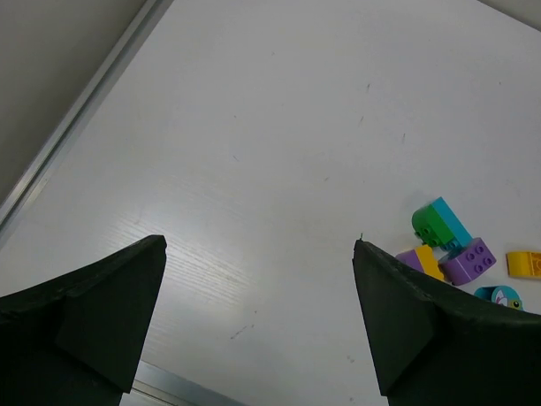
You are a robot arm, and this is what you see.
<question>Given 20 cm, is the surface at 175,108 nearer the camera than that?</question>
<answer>No</answer>
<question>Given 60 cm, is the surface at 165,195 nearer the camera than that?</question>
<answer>Yes</answer>
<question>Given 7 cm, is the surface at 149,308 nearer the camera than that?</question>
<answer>No</answer>
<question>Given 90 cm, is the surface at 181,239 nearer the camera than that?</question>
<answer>Yes</answer>
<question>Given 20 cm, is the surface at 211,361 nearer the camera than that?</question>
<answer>No</answer>
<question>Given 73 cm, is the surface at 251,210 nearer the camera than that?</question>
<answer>Yes</answer>
